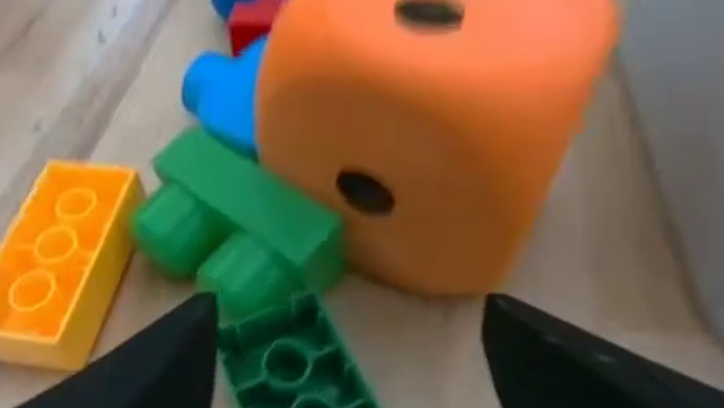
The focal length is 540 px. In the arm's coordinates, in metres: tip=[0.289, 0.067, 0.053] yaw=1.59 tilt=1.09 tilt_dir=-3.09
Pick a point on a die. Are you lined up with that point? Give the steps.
Die: at (437, 104)
Spot straight below the gripper: (355, 381)
Error right in the picture ≈ 0.019 m
Error up in the picture ≈ 0.038 m
Picture right, in the arm's axes = (cos(yaw), sin(yaw)) = (cos(1.59), sin(1.59)) = (-0.019, 1.000)
Picture up, in the arm's axes = (-sin(yaw), cos(yaw)) = (-1.000, -0.019)
Move = error right * picture right + error up * picture up = 0.019 * (-0.019, 1.000) + 0.038 * (-1.000, -0.019) = (-0.038, 0.018) m
Goal = tip + move = (0.289, 0.067) + (-0.038, 0.018) = (0.251, 0.085) m
Length of the move = sqrt((-0.038)^2 + 0.018^2) = 0.042 m
Lined up (within 0.02 m)? 0.042 >= 0.02, so no
